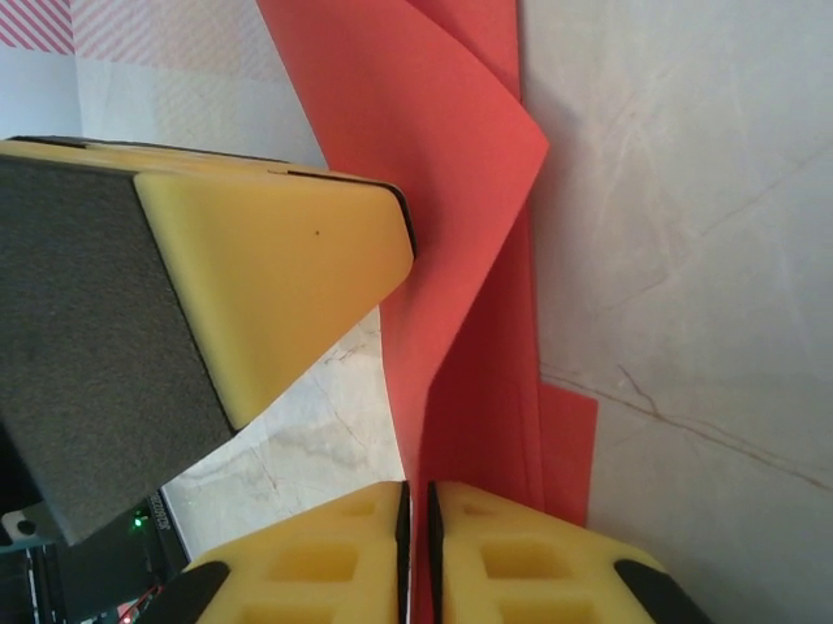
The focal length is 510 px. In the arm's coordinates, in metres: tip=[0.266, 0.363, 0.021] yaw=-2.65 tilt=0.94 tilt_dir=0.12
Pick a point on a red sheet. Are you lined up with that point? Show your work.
Red sheet: pixel (409, 85)
Going straight down, the gripper lands at: (418, 506)
Offset right in the image: about -0.007 m
Offset up in the image: about 0.075 m
Image right, in the arm's axes = (cos(yaw), sin(yaw)) = (cos(-2.65), sin(-2.65)) = (-0.882, -0.472)
Image up, in the arm's axes = (-sin(yaw), cos(yaw)) = (0.472, -0.882)
Move = offset right * image right + offset up * image up = -0.007 * (-0.882, -0.472) + 0.075 * (0.472, -0.882) = (0.042, -0.063) m
New position = tip + move = (0.266, 0.363) + (0.042, -0.063) = (0.308, 0.300) m
Length of the move = sqrt(0.042^2 + (-0.063)^2) = 0.076 m
Lined up (within 0.02 m)? 0.076 >= 0.02, so no
